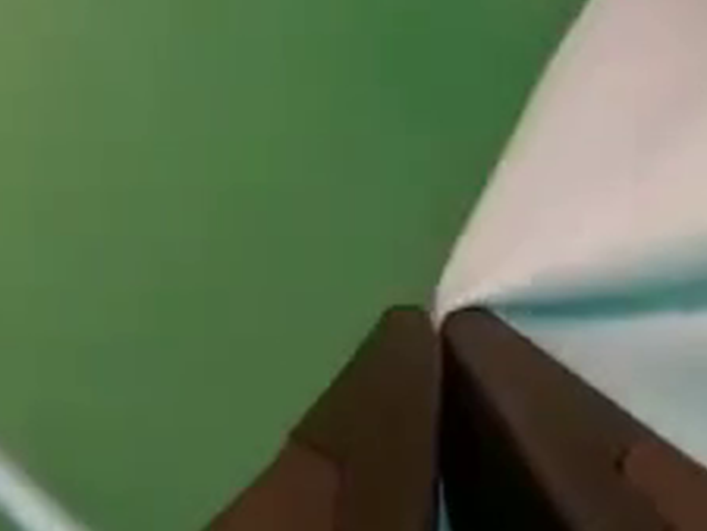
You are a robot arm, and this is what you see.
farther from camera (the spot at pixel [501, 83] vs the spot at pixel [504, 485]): The spot at pixel [501, 83]
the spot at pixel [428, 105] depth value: 0.227 m
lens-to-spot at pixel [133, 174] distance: 0.218 m
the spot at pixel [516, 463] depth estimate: 0.075 m
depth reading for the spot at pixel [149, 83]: 0.227 m
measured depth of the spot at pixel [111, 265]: 0.210 m
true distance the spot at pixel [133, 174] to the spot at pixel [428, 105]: 0.067 m
